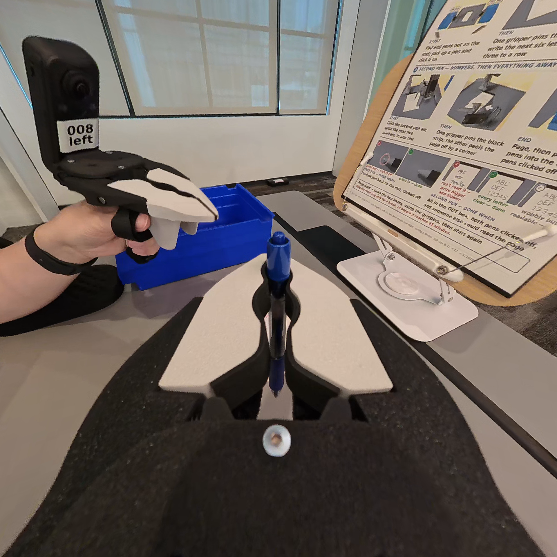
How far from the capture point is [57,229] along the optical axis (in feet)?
0.79

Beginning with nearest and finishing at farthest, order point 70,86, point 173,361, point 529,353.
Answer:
1. point 173,361
2. point 70,86
3. point 529,353

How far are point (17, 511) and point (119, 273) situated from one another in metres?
0.28

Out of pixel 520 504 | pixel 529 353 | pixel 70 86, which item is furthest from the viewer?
pixel 529 353

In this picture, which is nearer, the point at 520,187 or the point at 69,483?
the point at 69,483

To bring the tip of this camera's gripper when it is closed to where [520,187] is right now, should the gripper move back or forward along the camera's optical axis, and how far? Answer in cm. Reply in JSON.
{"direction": "forward", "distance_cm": 9.1}

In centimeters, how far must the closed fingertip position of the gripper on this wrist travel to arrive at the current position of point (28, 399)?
37.3

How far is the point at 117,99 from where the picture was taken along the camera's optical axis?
211.7 centimetres

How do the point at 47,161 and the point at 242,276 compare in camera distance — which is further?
the point at 47,161

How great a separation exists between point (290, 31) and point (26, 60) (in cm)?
331.5

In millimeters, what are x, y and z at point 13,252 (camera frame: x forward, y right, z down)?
(275, -312, -30)

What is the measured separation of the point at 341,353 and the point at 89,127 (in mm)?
300

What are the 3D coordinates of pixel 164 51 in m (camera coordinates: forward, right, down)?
(2.101, -1.021, -2.038)

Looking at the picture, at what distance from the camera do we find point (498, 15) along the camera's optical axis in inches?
10.16

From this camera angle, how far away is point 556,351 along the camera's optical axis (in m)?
1.21

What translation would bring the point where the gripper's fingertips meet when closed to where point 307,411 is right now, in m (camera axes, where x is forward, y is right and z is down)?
(0.139, 0.036, 0.170)

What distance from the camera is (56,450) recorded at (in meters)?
0.25

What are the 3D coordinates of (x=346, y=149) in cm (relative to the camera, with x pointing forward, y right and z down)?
(320.5, 93.3, -177.2)

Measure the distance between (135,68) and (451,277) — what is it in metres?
2.98

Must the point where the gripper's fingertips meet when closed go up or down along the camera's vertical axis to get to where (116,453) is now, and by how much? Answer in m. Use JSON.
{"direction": "down", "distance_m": 0.047}

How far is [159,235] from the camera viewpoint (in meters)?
0.23

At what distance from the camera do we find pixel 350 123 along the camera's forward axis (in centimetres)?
302.5

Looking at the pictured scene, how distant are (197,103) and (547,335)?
10.952 ft

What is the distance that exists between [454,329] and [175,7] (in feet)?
10.17

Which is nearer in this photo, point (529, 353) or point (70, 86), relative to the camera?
point (70, 86)

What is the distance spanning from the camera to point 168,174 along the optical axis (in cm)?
24.2

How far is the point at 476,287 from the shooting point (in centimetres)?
25.9
